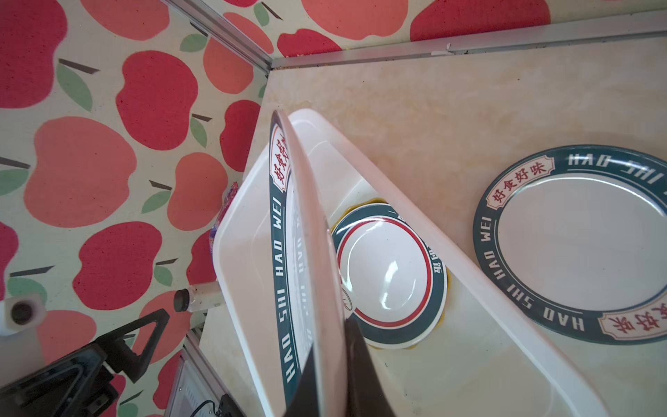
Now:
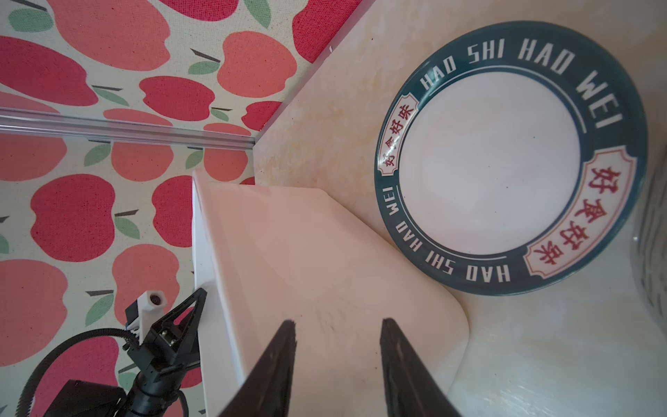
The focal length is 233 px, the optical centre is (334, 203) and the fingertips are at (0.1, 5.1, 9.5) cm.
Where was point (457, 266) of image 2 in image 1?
[536, 304]
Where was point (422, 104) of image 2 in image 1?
[556, 172]
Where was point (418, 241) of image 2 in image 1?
[502, 272]
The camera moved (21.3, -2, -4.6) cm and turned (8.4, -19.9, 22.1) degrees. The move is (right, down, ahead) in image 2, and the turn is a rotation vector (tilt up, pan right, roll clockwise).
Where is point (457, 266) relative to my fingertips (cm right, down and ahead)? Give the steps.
Match in image 1: (536, 304)
Lens distortion: small
Corrected for the turn = (536, 304) rotated by (-8.4, 19.9, -22.1) degrees = (841, 256)
Parallax in x = 841 - 457 = 384 px
Pixels from centre = 841 - 334 = 507 px
Depth = (focal length * move right - pixels from centre * move ahead) / parallax = (233 * 21.3 - 507 * (-4.6)) / 384 = (4962.9 - (-2332.2)) / 384 = 7295.1 / 384 = 19.0 cm
Right of the camera: about 10.0 cm
Down from the camera: about 4.8 cm
Offset = (right, down, depth) - fingertips = (10.0, 4.8, 19.0) - (0.1, 5.1, 9.5) = (9.9, -0.3, 9.5) cm
Is that point where the fingertips would close? no
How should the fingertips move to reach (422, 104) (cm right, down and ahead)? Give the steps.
Match in image 1: (556, 172)
Lens distortion: small
Corrected for the turn = (556, 172) rotated by (-8.4, 19.9, -22.1) degrees = (731, 56)
Parallax in x = 731 - 422 = 309 px
Pixels from centre = 731 - 334 = 397 px
Depth = (focal length * move right - pixels from centre * move ahead) / parallax = (233 * 21.3 - 397 * (-4.6)) / 309 = (4962.9 - (-1826.2)) / 309 = 6789.1 / 309 = 22.0 cm
Right of the camera: about 8.3 cm
Down from the camera: about -8.6 cm
Offset = (right, down, depth) - fingertips = (8.3, -8.6, 22.0) - (0.1, 5.1, 9.5) = (8.2, -13.7, 12.5) cm
Is that point where the fingertips would close? no
